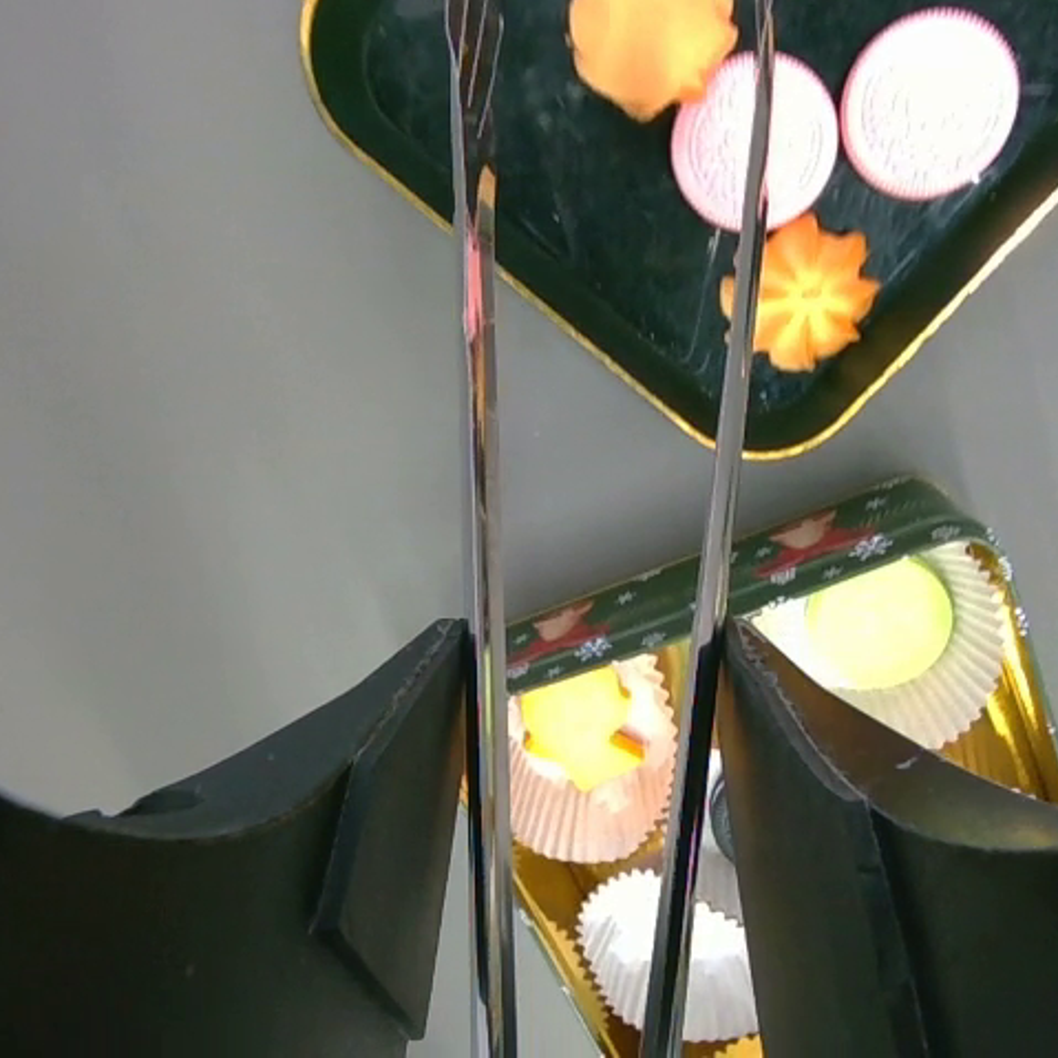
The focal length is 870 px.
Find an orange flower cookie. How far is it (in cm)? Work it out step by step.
Position in the image: (818, 297)
Opposite edges: (809, 370), (825, 232)
Size in the image = sqrt((825 - 809)^2 + (370 - 232)^2) = 139 px
True size: about 3.8 cm
Distance = focal length * true size / size in the image = 870 * 3.8 / 139 = 23.8 cm
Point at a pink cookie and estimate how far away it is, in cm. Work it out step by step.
Position in the image: (935, 85)
Opposite edges: (870, 43), (989, 162)
Size in the image = sqrt((989 - 870)^2 + (162 - 43)^2) = 168 px
True size: about 4.4 cm
Distance = focal length * true size / size in the image = 870 * 4.4 / 168 = 22.8 cm
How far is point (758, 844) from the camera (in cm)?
10.9
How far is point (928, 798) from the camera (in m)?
0.07
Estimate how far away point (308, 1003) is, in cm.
6.9
